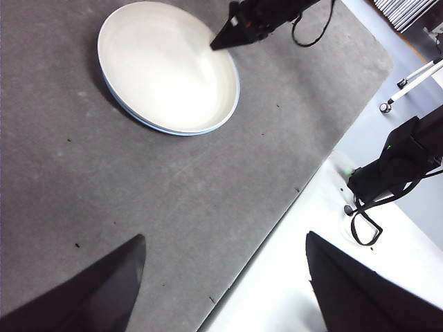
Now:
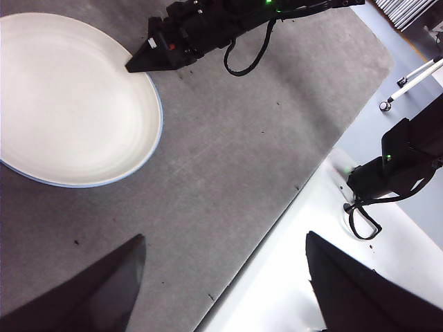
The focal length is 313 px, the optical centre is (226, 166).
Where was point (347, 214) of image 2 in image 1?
[349, 219]
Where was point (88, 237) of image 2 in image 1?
[88, 240]
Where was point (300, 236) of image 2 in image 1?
[300, 236]
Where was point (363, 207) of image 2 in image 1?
[365, 211]
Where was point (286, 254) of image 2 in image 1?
[286, 256]
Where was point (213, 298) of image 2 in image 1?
[214, 301]
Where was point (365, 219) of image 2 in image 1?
[366, 222]
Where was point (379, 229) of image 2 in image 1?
[380, 230]
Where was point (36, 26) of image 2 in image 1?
moved
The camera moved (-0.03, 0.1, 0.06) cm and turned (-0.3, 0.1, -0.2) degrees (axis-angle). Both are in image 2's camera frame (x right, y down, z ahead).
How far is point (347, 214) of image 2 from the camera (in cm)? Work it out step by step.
Same point in image 1: (349, 219)
Lens distortion: small
Without the rotation = (349, 219) rotated by (0.3, -0.1, 0.2) degrees = (348, 218)
Parallax in y = 218 − 214 = 4 px, too small to triangulate
Depth ≈ 52.6 cm
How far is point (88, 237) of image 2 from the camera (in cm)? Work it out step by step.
Same point in image 1: (88, 240)
Lens distortion: small
Without the rotation = (88, 240) rotated by (0.3, -0.1, 0.2) degrees = (87, 238)
Parallax in x = 87 − 88 = -1 px, too small to triangulate
Depth ≈ 32.8 cm
